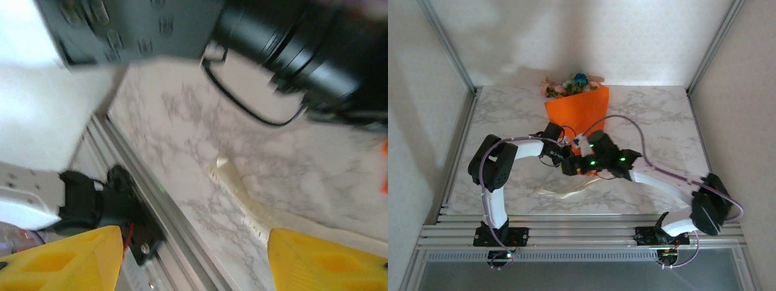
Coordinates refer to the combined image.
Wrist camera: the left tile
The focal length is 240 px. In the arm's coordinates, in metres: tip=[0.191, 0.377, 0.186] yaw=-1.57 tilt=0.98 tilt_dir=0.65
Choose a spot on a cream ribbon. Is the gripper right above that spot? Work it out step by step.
Cream ribbon: pixel (239, 194)
Going straight down, the gripper lands at: (325, 227)
Error right in the image ≈ -0.090 m
Error up in the image ≈ 0.037 m
Image right, in the arm's axes = (cos(yaw), sin(yaw)) = (cos(-1.57), sin(-1.57)) = (0.001, -1.000)
Image up, in the arm's axes = (-sin(yaw), cos(yaw)) = (1.000, 0.001)
Move = error right × image right + error up × image up = -0.090 × (0.001, -1.000) + 0.037 × (1.000, 0.001) = (0.037, 0.090) m
Goal = tip + move = (0.191, 0.377) + (0.037, 0.090) = (0.228, 0.467) m
Distance to move = √(0.037² + 0.090²) = 0.097 m
Lined up (within 0.02 m)? 0.097 ≥ 0.02, so no
